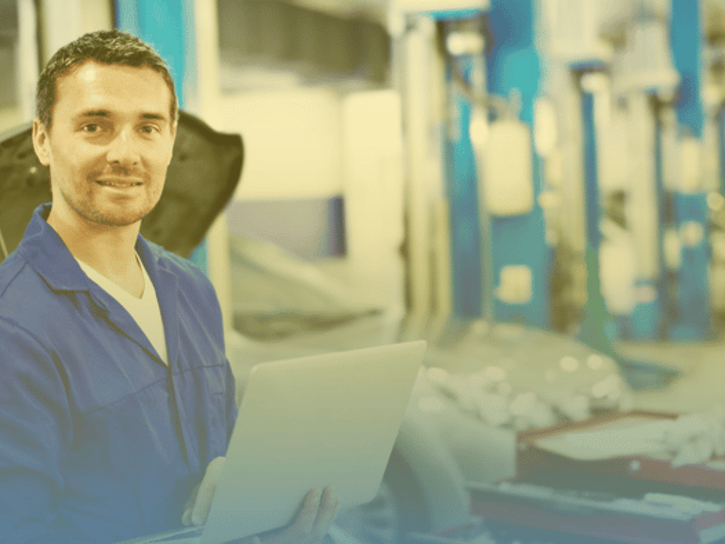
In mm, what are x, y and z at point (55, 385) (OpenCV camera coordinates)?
(-413, 154, 1223)

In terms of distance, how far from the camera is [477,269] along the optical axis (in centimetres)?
505

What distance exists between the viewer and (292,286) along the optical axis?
306 centimetres

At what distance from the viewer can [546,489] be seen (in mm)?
1575

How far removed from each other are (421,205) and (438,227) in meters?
0.16

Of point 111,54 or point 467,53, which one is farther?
point 467,53

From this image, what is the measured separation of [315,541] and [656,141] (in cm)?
716

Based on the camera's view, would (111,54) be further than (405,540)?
No

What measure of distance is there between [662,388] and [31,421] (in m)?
4.37

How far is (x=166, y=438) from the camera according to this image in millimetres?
1364

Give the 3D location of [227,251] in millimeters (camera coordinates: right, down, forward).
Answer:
(-442, -66, 2942)

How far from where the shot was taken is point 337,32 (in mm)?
4271

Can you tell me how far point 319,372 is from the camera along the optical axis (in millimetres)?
1244

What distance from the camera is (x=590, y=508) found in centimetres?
149

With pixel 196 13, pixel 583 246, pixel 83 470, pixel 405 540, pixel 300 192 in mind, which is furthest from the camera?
pixel 583 246

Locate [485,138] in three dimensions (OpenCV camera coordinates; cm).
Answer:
(68, -74, 490)

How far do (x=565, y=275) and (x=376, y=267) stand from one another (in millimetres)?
1367

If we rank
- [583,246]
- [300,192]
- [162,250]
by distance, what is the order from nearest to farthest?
[162,250], [300,192], [583,246]

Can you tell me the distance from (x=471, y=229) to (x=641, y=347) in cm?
232

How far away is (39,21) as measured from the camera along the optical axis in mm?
2203

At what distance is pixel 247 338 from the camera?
2652mm

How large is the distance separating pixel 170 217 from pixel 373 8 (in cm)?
297
